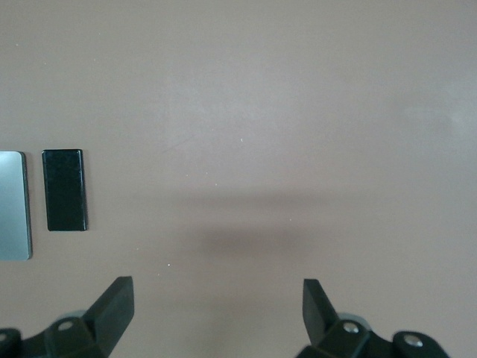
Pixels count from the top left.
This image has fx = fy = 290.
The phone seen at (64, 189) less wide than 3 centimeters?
no
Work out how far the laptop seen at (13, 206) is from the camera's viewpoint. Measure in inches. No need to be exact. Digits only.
21
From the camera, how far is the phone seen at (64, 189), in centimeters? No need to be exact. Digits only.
55
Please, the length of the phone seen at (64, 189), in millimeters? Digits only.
157
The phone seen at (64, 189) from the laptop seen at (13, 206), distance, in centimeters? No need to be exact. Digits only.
10
